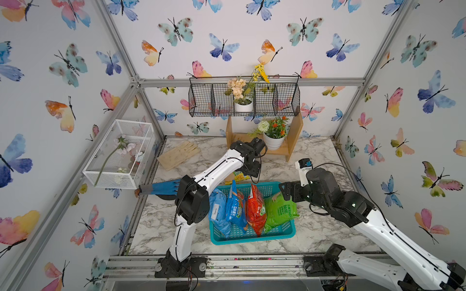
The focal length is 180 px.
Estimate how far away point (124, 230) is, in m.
0.885
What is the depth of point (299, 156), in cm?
113.9
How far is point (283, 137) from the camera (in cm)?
97.3
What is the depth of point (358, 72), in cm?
93.6
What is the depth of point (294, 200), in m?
0.616
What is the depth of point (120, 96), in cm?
86.0
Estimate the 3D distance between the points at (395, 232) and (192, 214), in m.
0.515
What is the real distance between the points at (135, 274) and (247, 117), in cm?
95.1
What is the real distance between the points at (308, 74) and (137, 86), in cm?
88.3
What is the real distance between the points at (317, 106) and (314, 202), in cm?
72.4
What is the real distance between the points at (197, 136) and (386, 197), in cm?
110.2
